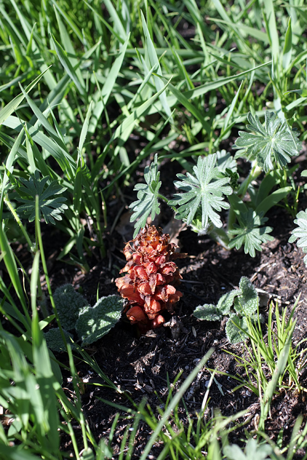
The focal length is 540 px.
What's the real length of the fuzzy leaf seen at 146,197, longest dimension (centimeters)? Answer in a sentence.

Based on the photo, the length of the fuzzy leaf seen at 146,197 is estimated at 6.2 cm.

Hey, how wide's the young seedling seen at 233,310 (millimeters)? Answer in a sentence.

The width of the young seedling seen at 233,310 is 45 mm.

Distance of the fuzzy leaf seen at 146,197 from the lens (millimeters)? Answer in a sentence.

Looking through the camera, the fuzzy leaf seen at 146,197 is about 394 mm away.

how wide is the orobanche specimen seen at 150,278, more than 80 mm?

no

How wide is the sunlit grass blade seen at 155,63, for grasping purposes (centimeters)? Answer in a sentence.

A gripper closing on the sunlit grass blade seen at 155,63 needs an opening of about 0.7 cm.

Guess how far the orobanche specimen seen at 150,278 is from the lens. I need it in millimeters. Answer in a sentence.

The orobanche specimen seen at 150,278 has a depth from the camera of 382 mm.

